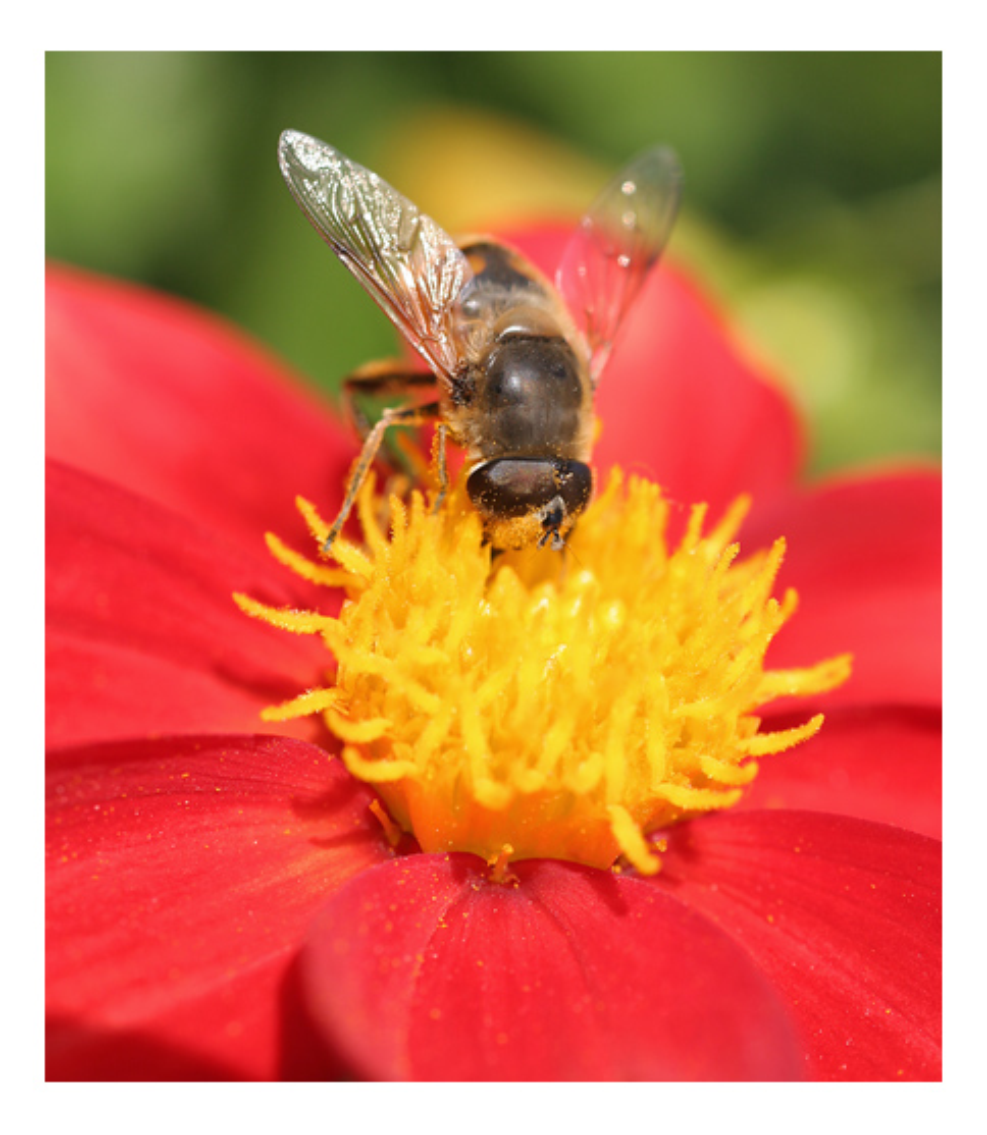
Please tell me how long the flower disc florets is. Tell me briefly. About 2.2 cm.
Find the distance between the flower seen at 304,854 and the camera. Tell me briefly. The flower seen at 304,854 sits about 7.3 cm away.
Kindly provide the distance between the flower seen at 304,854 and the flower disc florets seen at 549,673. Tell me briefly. Looks like 1.1 cm.
